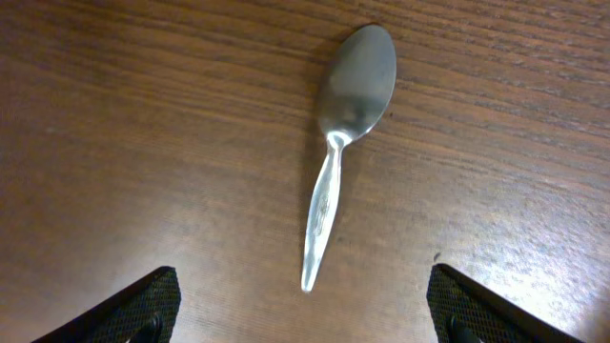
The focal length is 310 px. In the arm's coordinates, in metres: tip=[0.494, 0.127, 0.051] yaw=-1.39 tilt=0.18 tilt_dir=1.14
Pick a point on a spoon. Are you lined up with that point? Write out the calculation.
Spoon: at (356, 89)
Going straight down, the gripper lands at: (320, 208)
Error right in the picture ≈ 0.013 m
Error up in the picture ≈ 0.055 m
Picture right, in the arm's axes = (cos(yaw), sin(yaw)) = (cos(-1.39), sin(-1.39)) = (0.180, -0.984)
Picture up, in the arm's axes = (-sin(yaw), cos(yaw)) = (0.984, 0.180)
Move = error right × picture right + error up × picture up = 0.013 × (0.180, -0.984) + 0.055 × (0.984, 0.180) = (0.056, -0.003) m
Target = tip + move = (0.494, 0.127) + (0.056, -0.003) = (0.550, 0.124) m
Distance to move = √(0.056² + (-0.003)²) = 0.056 m
Lined up (within 0.02 m)? 0.056 ≥ 0.02, so no
